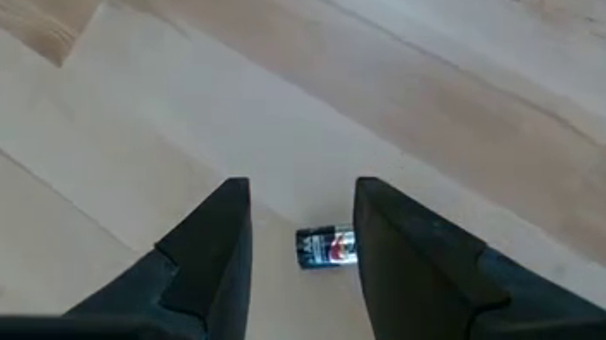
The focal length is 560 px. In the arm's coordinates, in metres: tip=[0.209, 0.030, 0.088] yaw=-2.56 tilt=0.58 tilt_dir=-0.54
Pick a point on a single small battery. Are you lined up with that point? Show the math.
Single small battery: pixel (325, 246)
Where the gripper would land: (349, 204)
Gap right in the image ≈ -0.007 m
Gap up in the image ≈ -0.014 m
Image right, in the arm's axes = (cos(yaw), sin(yaw)) = (cos(-2.56), sin(-2.56)) = (-0.836, -0.549)
Image up, in the arm's axes = (-sin(yaw), cos(yaw)) = (0.549, -0.836)
Move = gap right · image right + gap up · image up = -0.007 · (-0.836, -0.549) + (-0.014) · (0.549, -0.836) = (-0.002, 0.016) m
Goal = tip + move = (0.209, 0.030) + (-0.002, 0.016) = (0.207, 0.046) m
Length of the move = √((-0.002)² + 0.016²) = 0.016 m
Lined up (within 0.02 m)? 0.016 < 0.02, so yes
